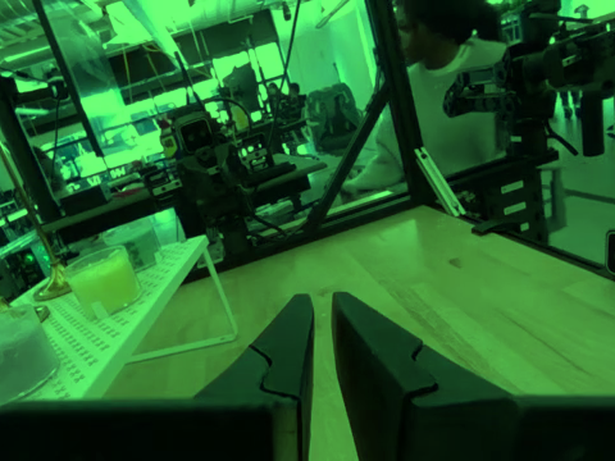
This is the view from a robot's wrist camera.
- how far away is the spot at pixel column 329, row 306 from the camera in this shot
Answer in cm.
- 52.5cm.
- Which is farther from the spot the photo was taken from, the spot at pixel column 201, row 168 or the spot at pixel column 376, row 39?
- The spot at pixel column 376, row 39.
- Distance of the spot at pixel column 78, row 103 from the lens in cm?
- 90.1cm.
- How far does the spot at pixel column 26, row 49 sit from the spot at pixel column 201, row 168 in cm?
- 494.9cm.
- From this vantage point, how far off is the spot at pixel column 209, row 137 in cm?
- 58.8cm.
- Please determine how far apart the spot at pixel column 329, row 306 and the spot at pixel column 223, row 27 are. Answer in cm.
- 465.5cm.
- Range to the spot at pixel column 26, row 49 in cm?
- 417.4cm.
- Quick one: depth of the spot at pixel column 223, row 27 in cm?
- 445.8cm.
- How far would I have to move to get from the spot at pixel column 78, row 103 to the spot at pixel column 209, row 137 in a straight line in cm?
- 51.3cm.
